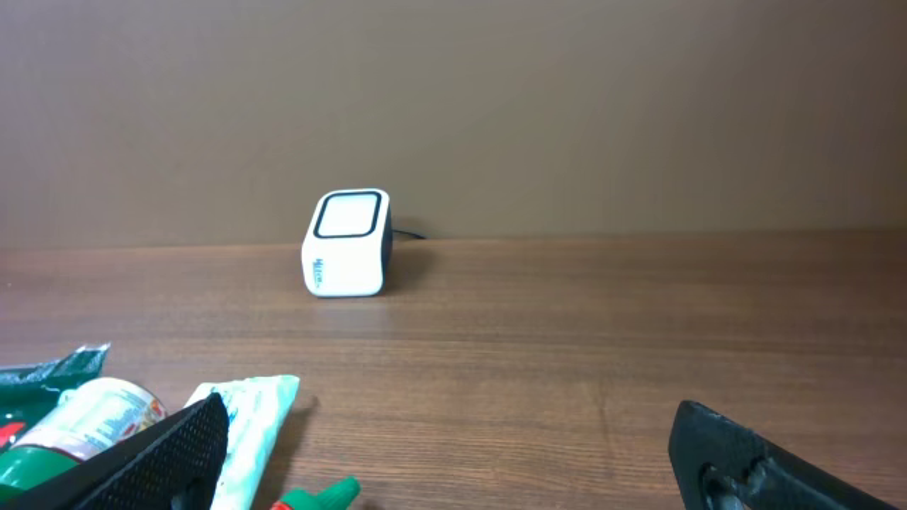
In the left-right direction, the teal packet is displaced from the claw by 0.343 metres to the left.
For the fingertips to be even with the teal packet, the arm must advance 0.222 metres.
